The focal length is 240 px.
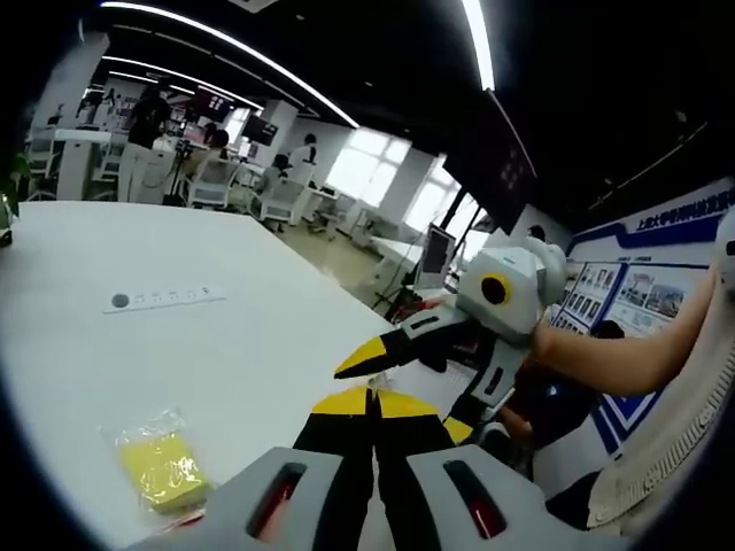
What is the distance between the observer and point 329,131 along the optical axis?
17.916 feet

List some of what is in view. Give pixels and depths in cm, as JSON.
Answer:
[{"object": "big white counter", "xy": [172, 344], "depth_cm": 28.5}]

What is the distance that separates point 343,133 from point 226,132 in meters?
4.236

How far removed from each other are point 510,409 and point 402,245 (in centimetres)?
223.8

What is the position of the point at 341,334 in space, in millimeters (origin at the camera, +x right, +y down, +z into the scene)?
(-75, 145, 587)

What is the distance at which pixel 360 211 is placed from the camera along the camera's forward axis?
16.515 feet

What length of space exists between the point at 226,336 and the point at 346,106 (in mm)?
5504

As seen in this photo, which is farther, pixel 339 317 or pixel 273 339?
pixel 339 317

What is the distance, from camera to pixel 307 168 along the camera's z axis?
3.189 m

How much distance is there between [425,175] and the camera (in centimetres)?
473.4

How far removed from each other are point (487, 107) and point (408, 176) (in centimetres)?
458.5

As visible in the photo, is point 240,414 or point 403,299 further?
point 403,299

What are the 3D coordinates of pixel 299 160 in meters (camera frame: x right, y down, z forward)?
(-1.054, -1.669, 3.127)

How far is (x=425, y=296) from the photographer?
0.835 meters

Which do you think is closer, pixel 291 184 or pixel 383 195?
pixel 291 184

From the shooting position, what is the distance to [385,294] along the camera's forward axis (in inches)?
131.63

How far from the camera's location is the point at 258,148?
10.153ft

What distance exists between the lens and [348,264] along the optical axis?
384.0 centimetres
